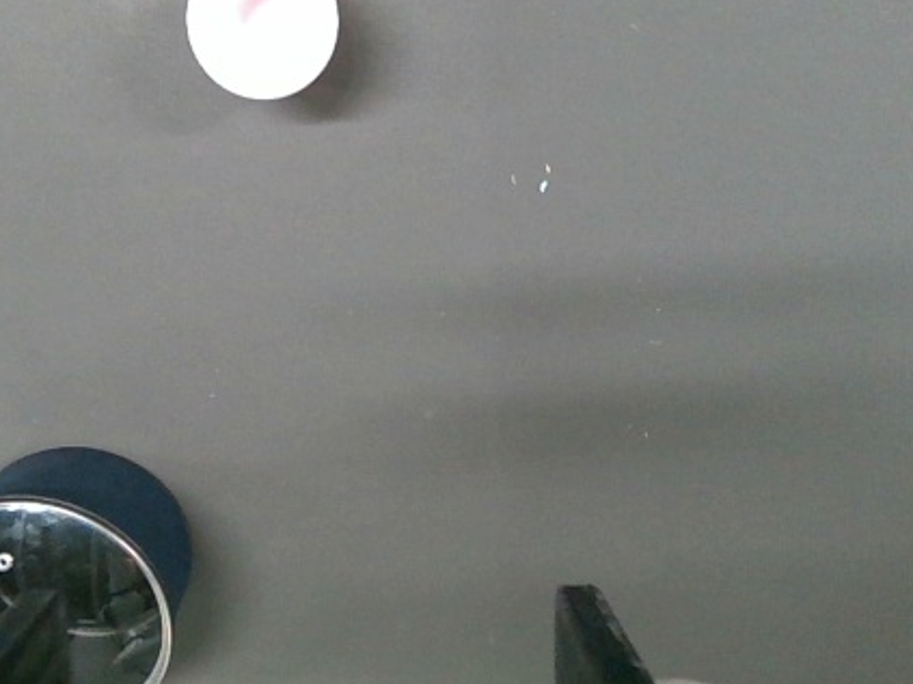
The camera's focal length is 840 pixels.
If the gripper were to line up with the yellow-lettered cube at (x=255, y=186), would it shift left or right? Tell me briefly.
I don't see any yellow-lettered cube in this image.
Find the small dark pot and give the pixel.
(x=83, y=544)
